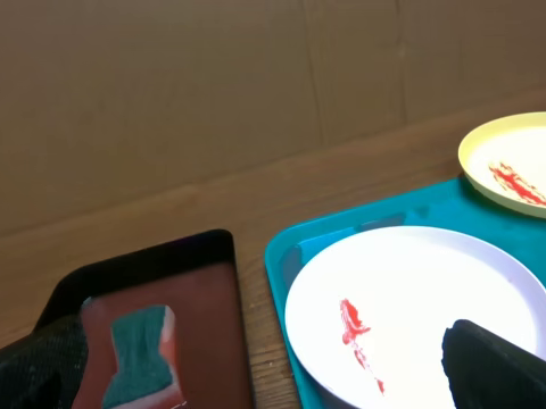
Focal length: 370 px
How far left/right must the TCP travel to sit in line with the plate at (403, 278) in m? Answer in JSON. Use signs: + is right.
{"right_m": 0.12}
